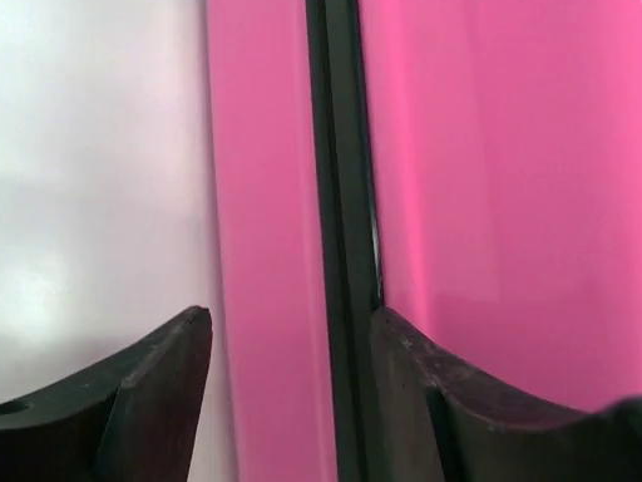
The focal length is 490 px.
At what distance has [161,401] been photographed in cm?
10.1

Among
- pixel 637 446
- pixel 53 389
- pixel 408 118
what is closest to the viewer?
pixel 637 446

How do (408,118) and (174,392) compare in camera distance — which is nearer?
(174,392)

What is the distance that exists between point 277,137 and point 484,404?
158mm

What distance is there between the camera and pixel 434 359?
100mm

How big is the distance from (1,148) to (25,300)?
0.207 feet

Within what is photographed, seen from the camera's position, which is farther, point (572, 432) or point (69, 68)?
point (69, 68)

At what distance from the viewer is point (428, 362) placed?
9.9cm

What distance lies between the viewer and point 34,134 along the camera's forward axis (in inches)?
8.14

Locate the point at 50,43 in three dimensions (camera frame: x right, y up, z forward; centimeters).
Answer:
(-12.1, 8.8, 21.7)

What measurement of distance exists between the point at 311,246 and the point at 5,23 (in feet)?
0.53

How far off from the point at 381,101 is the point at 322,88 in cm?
3.0

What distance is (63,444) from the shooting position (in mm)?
62

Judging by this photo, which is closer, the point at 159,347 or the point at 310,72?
the point at 159,347

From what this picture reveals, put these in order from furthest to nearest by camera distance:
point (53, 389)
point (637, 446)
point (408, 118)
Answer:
point (408, 118) > point (53, 389) > point (637, 446)

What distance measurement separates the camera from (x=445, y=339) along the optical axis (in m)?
0.14

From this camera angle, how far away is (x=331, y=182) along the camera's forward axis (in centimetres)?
18.9

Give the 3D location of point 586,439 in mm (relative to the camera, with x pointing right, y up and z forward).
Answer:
(23, -17, 41)

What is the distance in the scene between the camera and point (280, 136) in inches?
8.23

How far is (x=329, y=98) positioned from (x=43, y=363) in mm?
158

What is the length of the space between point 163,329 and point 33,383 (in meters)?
0.11

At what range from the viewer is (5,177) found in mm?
197

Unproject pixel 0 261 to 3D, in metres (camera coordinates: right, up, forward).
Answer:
(-0.128, -0.008, 0.191)
